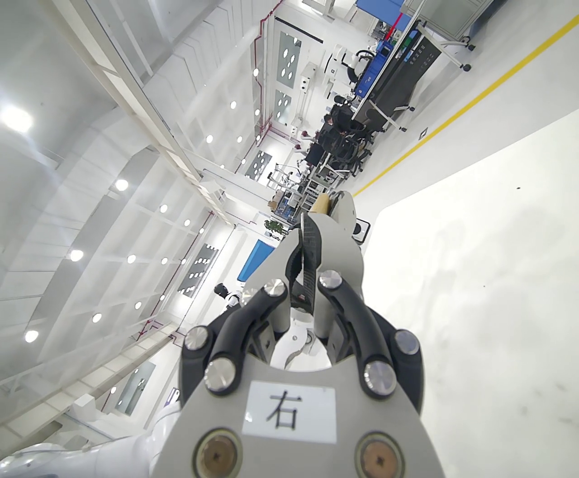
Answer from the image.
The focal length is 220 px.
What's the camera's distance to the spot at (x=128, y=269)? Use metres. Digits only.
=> 5.251
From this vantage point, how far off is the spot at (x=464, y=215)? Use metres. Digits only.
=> 0.368
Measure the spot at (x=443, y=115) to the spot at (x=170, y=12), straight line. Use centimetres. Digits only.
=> 492.1
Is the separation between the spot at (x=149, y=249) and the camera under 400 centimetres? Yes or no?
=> No.
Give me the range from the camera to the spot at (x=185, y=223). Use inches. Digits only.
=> 270.8
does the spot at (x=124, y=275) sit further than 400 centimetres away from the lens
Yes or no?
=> Yes.
